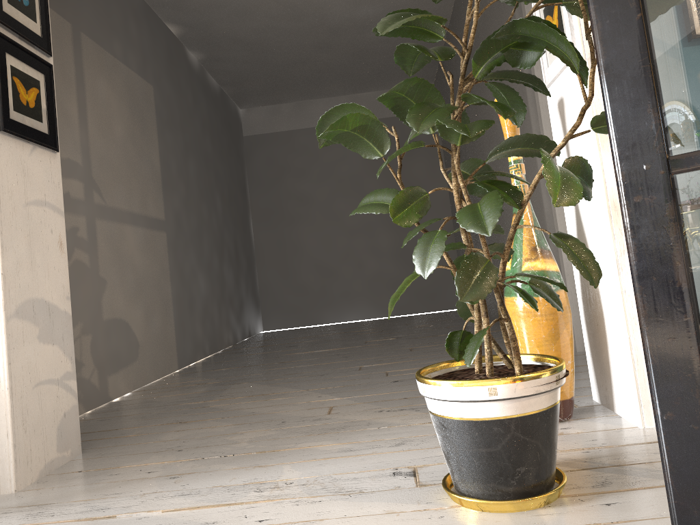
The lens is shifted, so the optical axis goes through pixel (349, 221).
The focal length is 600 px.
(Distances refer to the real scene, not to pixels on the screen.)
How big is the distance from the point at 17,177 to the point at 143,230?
7.33 feet

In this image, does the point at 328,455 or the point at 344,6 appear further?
the point at 344,6

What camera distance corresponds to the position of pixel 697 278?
2.97 feet

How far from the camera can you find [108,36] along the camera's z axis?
4136 mm

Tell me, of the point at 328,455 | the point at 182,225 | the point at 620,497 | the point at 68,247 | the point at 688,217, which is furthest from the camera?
the point at 182,225

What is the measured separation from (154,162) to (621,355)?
3.79 metres

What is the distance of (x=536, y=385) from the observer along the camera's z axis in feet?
4.31

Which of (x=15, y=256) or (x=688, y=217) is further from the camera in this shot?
(x=15, y=256)

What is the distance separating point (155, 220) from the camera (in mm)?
4592

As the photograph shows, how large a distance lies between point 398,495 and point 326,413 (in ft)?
3.47

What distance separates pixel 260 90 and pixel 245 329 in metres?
2.93

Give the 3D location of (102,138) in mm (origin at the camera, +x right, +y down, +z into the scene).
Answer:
(-1576, -528, 3856)

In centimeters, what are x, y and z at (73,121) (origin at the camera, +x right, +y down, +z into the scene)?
(-160, -58, 350)

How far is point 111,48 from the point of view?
4.16 metres

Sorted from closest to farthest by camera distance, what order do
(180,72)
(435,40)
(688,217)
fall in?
(688,217)
(435,40)
(180,72)

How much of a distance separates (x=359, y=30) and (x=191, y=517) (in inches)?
208

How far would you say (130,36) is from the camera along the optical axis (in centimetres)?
454

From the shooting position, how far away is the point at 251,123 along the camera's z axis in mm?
8186

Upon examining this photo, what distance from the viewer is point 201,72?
643 cm

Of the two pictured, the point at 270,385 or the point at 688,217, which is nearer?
the point at 688,217

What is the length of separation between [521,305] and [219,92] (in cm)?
582

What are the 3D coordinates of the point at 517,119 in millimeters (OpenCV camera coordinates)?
(459, -277, 1655)

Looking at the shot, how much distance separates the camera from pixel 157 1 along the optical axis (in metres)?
4.99
